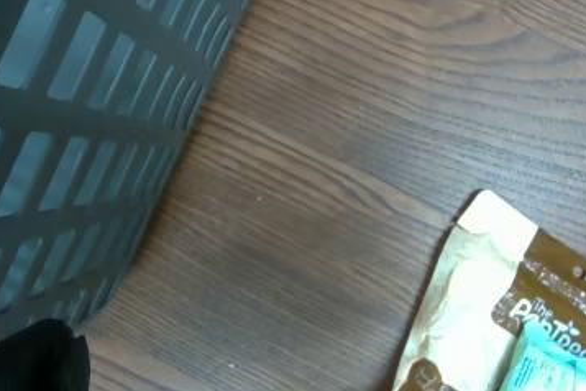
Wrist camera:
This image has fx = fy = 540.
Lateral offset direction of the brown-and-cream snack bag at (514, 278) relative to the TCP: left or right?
right
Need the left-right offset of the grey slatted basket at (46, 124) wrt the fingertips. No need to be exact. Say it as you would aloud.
left: three inches
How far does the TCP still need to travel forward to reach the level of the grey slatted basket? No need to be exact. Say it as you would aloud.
three inches
